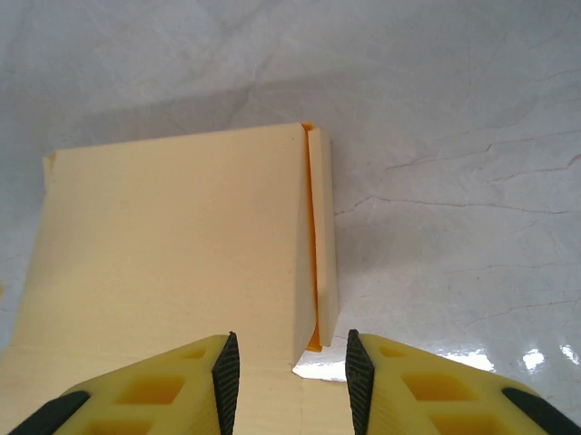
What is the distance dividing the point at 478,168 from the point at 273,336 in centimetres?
12.7

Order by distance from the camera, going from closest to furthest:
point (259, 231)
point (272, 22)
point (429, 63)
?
point (259, 231) < point (429, 63) < point (272, 22)

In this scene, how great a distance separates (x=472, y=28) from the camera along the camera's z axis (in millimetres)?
169

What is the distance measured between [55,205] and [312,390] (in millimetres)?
176

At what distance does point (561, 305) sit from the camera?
170mm

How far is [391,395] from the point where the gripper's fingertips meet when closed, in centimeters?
3.7

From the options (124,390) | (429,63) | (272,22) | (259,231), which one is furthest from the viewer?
(272,22)

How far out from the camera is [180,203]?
167mm

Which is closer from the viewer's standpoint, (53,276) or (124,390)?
(124,390)

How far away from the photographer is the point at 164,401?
72 millimetres

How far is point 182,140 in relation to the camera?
17.2cm

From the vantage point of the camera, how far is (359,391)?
8.0 centimetres

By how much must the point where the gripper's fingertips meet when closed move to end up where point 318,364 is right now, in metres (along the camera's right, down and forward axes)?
(0.017, 0.051, 0.116)

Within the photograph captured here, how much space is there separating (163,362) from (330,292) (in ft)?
0.387

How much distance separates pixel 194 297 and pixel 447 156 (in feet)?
0.458

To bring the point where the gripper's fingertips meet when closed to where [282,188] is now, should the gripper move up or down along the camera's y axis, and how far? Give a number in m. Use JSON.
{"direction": "up", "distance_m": 0.048}

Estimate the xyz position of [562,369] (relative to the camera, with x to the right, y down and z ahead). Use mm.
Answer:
(135, 74, 173)

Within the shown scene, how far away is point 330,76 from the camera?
19.0cm

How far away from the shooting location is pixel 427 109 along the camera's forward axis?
0.586ft

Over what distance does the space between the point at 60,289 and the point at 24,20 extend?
7.81 inches

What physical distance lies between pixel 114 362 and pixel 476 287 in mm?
178

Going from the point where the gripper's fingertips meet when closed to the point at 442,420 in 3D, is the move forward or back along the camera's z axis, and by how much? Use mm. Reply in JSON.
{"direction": "back", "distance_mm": 37}

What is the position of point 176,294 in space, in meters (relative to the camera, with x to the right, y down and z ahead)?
(-0.049, 0.034, 0.159)

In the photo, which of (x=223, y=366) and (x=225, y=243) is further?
(x=225, y=243)

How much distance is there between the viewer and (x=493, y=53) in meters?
0.168

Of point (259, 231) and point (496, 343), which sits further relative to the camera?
point (496, 343)

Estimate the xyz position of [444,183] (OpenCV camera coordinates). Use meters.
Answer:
(0.080, -0.018, 0.180)
